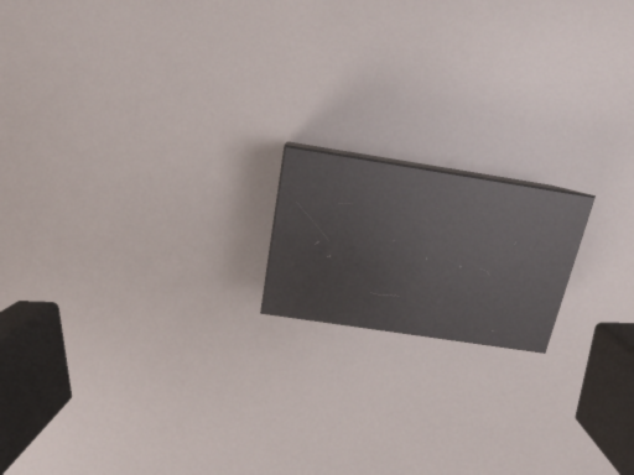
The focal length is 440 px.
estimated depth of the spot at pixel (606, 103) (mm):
171
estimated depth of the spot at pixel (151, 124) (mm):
169
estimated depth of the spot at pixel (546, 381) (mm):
201
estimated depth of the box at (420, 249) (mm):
153
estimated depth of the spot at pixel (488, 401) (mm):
203
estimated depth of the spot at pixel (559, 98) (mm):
171
